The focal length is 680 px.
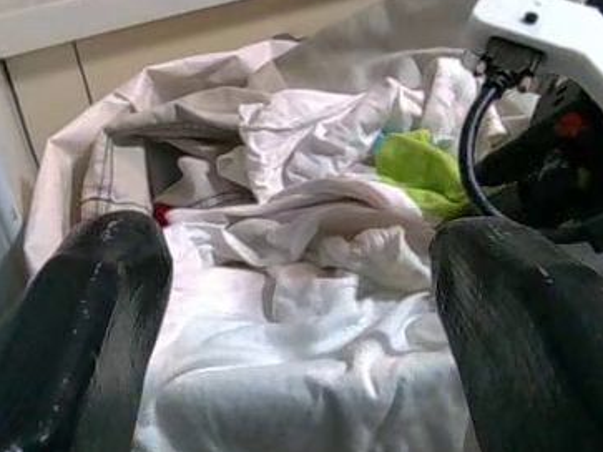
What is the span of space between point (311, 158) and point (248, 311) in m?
0.13

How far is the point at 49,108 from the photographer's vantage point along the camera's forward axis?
0.57m

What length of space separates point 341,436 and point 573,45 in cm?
17.3

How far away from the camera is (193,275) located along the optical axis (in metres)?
0.32

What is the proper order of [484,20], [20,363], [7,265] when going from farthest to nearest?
[7,265], [484,20], [20,363]

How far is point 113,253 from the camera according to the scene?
0.263ft

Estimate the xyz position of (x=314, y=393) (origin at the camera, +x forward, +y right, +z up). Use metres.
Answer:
(0.266, 0.004, -0.064)

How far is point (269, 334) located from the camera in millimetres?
278

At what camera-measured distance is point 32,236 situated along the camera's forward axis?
0.31 meters

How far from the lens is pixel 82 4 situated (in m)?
0.54

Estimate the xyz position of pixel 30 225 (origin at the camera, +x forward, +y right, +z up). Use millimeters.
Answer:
(317, -131, 0)

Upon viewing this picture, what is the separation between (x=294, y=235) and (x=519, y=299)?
258 millimetres

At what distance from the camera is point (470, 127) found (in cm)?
29.4

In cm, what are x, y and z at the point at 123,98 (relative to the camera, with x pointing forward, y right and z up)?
(45.2, -12.2, 8.7)

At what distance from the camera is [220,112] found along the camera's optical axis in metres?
0.45

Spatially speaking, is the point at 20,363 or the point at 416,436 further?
the point at 416,436

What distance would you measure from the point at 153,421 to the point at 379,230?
0.13m

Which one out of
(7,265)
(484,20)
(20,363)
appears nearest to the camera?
(20,363)

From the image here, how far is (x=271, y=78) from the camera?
491mm

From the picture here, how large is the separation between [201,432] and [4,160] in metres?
0.18

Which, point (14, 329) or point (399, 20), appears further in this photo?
point (399, 20)

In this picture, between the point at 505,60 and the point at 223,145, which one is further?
the point at 223,145

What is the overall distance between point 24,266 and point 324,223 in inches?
6.77
